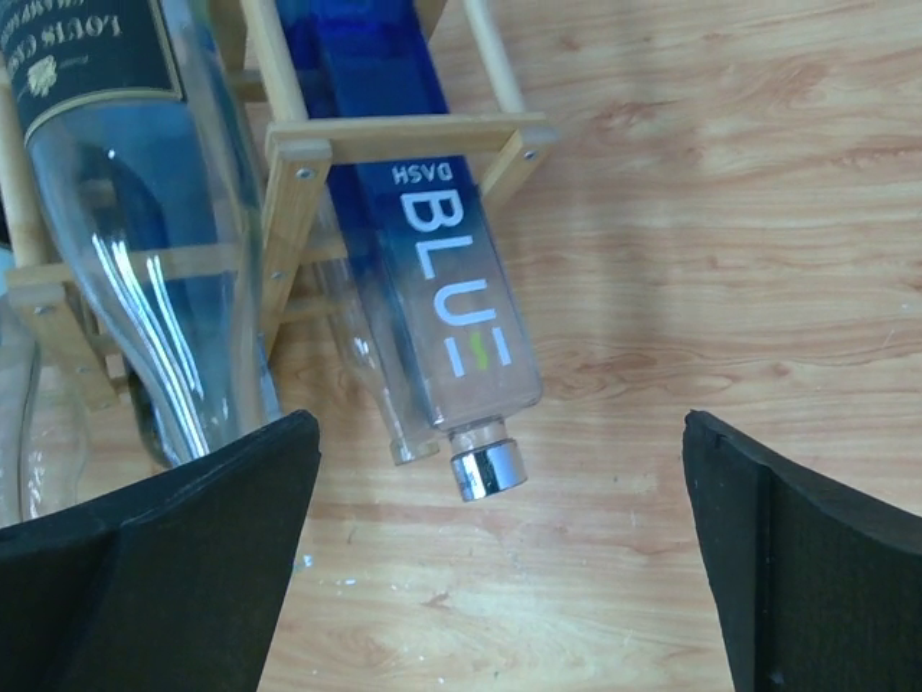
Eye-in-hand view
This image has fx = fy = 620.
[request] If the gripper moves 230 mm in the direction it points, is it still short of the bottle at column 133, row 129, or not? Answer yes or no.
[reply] no
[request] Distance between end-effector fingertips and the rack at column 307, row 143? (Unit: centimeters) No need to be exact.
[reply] 15 cm
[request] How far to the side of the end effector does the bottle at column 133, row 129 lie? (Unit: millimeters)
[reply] 144 mm to the left
